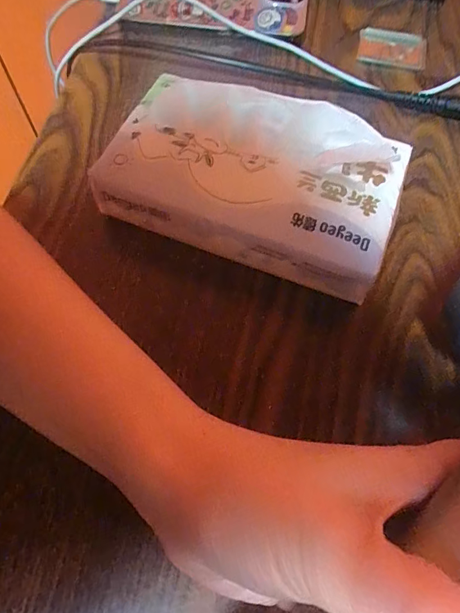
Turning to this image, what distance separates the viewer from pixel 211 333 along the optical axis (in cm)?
21.9

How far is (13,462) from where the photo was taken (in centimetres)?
18.6

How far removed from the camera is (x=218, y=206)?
0.20 meters

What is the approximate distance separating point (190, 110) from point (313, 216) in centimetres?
8.5

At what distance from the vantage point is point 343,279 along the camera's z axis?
0.651 ft

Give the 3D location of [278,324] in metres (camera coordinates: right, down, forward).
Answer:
(0.025, 0.009, 0.220)

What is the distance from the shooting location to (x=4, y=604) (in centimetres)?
16.5

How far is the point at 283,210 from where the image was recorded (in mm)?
197

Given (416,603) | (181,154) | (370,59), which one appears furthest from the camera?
(370,59)

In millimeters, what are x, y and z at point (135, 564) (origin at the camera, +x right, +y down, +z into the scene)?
(-38, 104, 172)

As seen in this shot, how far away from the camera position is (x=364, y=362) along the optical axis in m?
0.21

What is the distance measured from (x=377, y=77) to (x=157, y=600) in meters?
0.33

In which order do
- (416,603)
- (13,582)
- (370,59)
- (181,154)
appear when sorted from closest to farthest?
(416,603), (13,582), (181,154), (370,59)

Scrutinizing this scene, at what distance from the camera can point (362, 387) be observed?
8.18 inches

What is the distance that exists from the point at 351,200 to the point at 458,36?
22.4 cm

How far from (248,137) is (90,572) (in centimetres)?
20.4

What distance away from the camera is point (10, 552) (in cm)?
17.2

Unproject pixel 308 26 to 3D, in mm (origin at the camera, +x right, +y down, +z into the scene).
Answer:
(57, -203, 308)

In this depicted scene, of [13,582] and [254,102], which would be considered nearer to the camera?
[13,582]

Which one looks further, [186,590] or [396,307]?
[396,307]

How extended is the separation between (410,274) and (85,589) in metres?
0.21

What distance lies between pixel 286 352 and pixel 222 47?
22.0 cm
